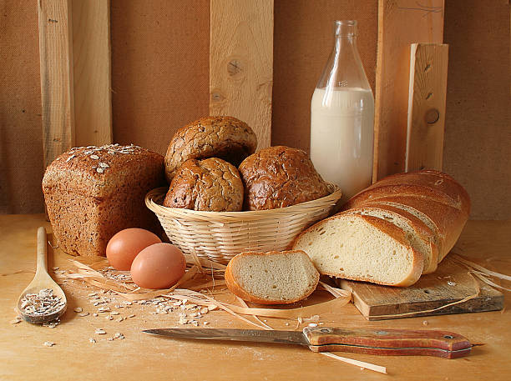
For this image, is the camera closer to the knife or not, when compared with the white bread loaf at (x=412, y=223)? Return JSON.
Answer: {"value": true}
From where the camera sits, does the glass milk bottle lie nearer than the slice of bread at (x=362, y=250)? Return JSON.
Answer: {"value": false}
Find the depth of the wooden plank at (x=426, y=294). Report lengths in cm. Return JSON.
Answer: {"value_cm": 88.4}
